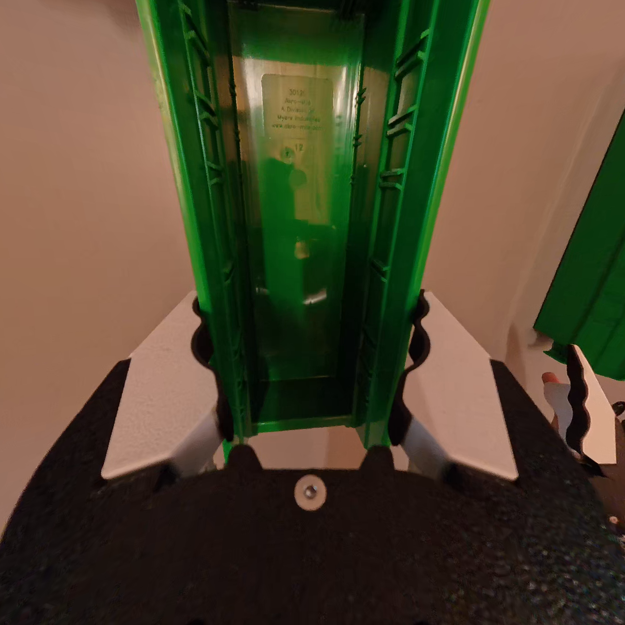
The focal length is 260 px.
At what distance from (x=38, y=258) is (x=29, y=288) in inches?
1.22

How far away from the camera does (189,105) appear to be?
0.099 metres

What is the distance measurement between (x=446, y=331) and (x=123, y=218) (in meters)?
0.262

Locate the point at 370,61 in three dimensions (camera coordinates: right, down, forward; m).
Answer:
(0.032, -0.136, 0.142)

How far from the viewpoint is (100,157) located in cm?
20.6

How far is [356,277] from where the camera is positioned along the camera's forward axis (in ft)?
0.582

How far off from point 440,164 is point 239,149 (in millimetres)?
117

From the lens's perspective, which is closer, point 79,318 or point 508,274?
point 79,318

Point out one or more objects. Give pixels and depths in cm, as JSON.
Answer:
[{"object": "plain beige wall", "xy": [85, 169], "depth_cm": 20.8}]

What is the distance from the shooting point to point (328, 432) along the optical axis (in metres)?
0.350

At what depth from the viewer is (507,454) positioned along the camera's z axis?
0.060m

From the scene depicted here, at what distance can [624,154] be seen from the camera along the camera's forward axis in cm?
24.1

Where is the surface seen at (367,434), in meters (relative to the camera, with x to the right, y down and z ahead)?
(0.038, 0.084, 0.182)

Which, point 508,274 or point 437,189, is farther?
point 508,274

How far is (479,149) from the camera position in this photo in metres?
0.240

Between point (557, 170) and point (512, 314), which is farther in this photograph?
point (512, 314)

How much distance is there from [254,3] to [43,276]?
0.865ft

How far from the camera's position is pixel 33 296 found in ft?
0.781
